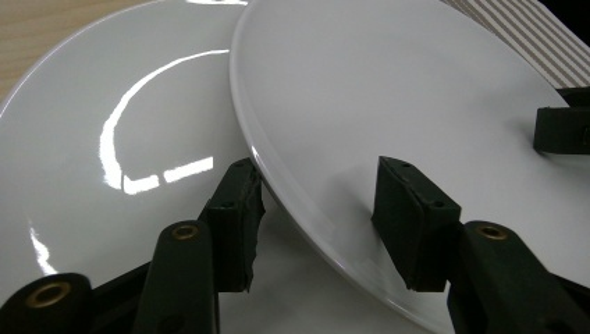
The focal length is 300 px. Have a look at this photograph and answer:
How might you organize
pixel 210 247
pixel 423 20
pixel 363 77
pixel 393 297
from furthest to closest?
1. pixel 423 20
2. pixel 363 77
3. pixel 393 297
4. pixel 210 247

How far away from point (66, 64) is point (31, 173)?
4.6cm

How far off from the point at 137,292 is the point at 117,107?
9.0cm

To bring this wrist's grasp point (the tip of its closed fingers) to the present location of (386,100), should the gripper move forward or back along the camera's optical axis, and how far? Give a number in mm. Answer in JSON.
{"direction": "forward", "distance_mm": 36}

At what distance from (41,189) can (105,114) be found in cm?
3.8

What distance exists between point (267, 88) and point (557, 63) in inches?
13.92

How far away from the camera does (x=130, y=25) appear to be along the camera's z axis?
0.451 feet

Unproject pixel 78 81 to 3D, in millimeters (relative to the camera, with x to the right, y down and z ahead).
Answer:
(-86, -34, 119)

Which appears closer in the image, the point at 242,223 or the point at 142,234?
the point at 242,223

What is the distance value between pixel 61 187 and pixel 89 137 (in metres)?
0.022

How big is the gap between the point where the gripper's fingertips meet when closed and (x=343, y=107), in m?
0.040

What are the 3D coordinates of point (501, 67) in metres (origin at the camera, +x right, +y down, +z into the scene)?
(0.130, -0.063, 0.188)

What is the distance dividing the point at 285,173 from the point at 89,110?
0.085 meters

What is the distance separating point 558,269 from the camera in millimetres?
121

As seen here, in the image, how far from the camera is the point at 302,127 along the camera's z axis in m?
0.112

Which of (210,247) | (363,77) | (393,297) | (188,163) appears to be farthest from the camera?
(363,77)

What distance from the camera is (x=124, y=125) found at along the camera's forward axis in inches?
4.96

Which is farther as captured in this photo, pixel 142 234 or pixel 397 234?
pixel 142 234

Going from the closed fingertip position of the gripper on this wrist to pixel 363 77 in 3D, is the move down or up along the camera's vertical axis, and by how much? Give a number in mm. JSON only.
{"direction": "up", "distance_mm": 53}

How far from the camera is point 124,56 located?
0.133m

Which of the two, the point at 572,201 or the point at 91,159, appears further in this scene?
the point at 572,201

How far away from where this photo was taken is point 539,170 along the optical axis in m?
0.163

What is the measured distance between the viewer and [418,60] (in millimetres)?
175

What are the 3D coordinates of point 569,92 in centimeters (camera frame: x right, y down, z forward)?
(17.0, -4.6, 18.6)

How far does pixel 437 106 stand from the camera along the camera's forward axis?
6.49 inches

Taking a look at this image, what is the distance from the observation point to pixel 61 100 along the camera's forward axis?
11.3 cm

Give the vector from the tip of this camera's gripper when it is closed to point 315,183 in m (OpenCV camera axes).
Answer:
(-0.003, -0.002, -0.013)
